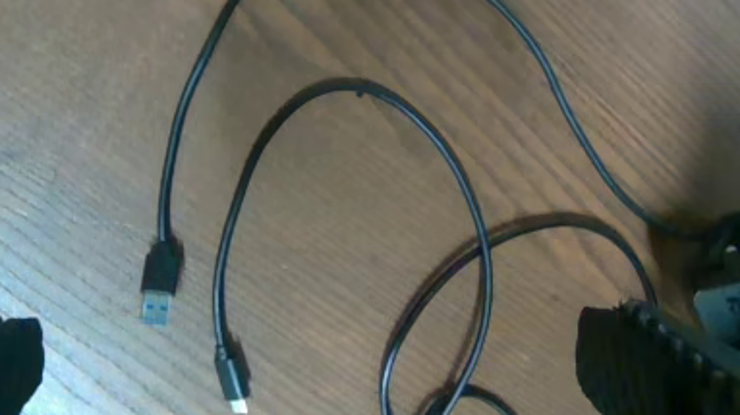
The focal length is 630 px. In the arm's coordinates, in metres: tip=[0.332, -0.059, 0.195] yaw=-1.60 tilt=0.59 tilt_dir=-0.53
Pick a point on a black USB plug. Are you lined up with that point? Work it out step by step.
Black USB plug: at (163, 265)
Spot straight below the gripper: (173, 218)
Gap right in the image: about -0.004 m
Gap up in the image: about -0.021 m
Image right, in the arm's axes = (cos(yaw), sin(yaw)) = (cos(-1.60), sin(-1.60)) = (-0.029, -1.000)
Image up, in the arm's axes = (-sin(yaw), cos(yaw)) = (1.000, -0.029)
Move = gap right * image right + gap up * image up = -0.004 * (-0.029, -1.000) + (-0.021) * (1.000, -0.029) = (-0.021, 0.005) m
Target = tip + move = (0.332, -0.059) + (-0.021, 0.005) = (0.311, -0.054) m
Length of the move = sqrt((-0.021)^2 + 0.005^2) = 0.022 m
Lined up (within 0.02 m)? 0.022 >= 0.02, so no
